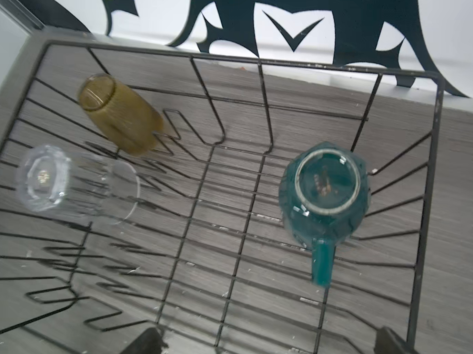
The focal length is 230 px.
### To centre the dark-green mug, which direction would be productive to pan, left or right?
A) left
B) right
B

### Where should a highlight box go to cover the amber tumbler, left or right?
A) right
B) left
B

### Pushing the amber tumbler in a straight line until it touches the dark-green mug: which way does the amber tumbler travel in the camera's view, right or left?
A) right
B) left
A

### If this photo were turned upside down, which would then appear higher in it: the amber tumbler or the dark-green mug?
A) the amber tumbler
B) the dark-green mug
B

